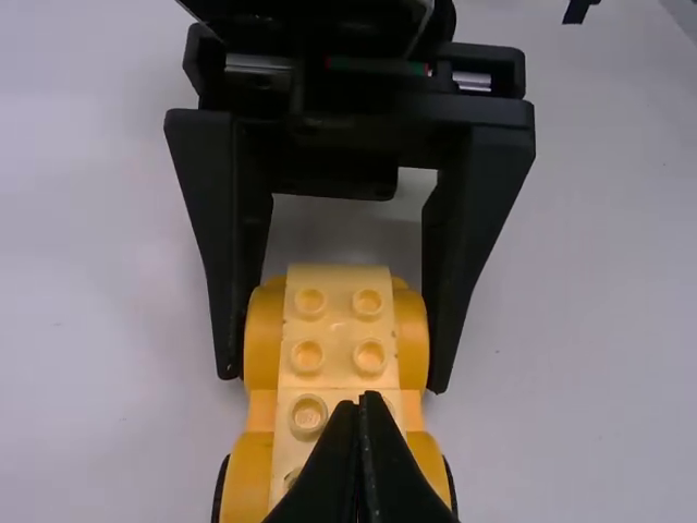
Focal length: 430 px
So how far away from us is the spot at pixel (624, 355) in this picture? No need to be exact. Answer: Around 16 centimeters
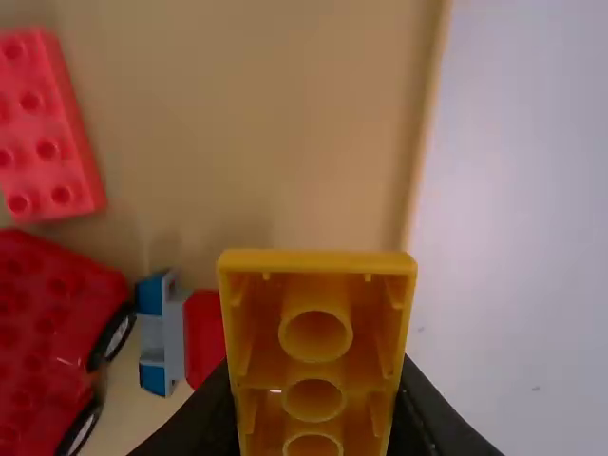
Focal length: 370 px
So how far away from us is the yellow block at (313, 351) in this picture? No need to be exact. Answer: Around 7 centimeters
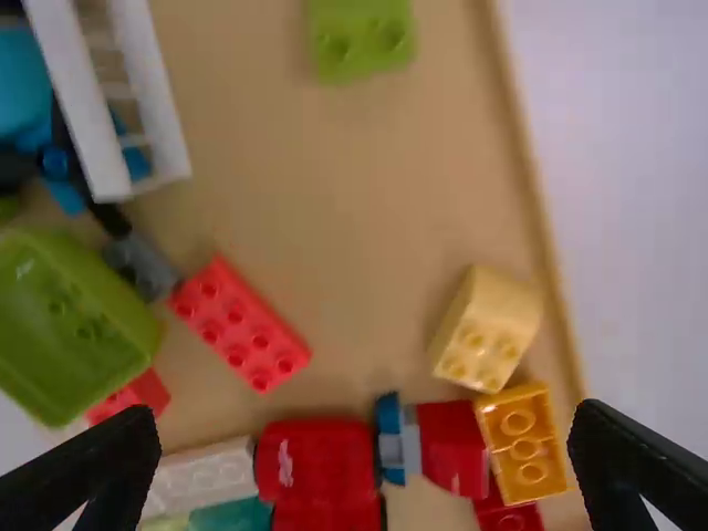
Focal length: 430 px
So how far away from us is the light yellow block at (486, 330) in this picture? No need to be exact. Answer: Around 18 centimeters
